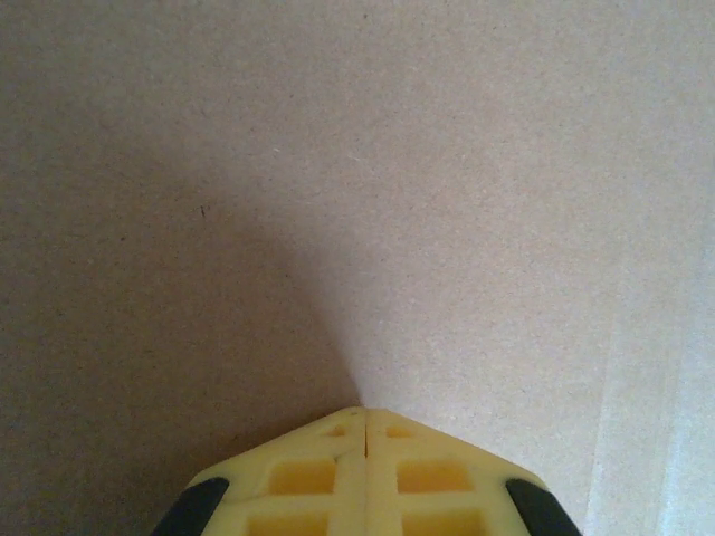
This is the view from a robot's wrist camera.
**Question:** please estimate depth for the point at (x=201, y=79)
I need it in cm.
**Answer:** 7.3 centimeters

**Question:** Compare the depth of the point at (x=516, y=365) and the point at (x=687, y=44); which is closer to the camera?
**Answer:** the point at (x=516, y=365)

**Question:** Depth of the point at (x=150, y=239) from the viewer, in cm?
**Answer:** 7.3 centimeters

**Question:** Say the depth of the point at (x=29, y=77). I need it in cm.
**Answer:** 6.2 centimeters

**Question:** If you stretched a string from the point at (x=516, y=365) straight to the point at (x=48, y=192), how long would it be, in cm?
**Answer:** 11.4 centimeters

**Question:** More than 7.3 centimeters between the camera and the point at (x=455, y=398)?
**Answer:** yes

